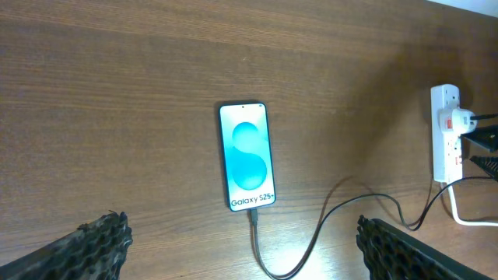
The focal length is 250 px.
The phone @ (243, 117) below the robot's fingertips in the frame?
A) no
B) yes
A

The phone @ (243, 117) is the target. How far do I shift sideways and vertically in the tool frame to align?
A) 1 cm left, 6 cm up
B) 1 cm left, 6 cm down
B

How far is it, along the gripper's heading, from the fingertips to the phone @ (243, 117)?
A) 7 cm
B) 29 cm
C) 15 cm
B

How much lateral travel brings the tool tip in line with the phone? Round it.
1 cm left

